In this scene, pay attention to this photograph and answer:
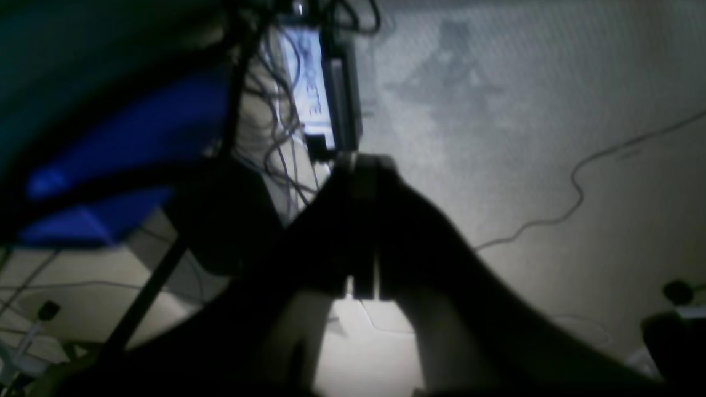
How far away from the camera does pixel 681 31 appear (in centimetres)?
52.3

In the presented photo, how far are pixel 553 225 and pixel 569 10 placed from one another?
47.6cm

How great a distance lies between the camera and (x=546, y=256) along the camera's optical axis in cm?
86.0

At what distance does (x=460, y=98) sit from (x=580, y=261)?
1.908 ft

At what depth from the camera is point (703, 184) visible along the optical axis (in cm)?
68.8

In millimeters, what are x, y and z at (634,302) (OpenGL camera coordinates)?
(827, -305, -941)

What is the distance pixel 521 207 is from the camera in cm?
77.0

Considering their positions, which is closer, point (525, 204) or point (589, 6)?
point (589, 6)

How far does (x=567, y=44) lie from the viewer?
0.555m

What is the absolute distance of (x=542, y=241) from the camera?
82.8cm

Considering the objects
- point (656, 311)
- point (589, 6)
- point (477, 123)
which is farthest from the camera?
point (656, 311)

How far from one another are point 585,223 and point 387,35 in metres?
0.637

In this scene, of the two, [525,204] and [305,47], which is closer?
[305,47]

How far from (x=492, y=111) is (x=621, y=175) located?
331 mm

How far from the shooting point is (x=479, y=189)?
749 millimetres

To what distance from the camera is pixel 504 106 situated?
24.84 inches

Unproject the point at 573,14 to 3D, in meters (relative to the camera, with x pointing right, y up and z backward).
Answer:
(0.358, 0.299, -0.528)
